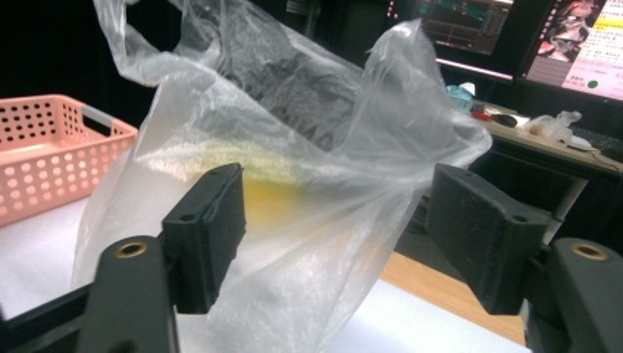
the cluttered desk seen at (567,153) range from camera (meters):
0.949
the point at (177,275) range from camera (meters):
0.070
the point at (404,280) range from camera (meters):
0.443
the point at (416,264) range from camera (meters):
0.480
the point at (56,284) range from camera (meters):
0.319
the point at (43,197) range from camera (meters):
0.397
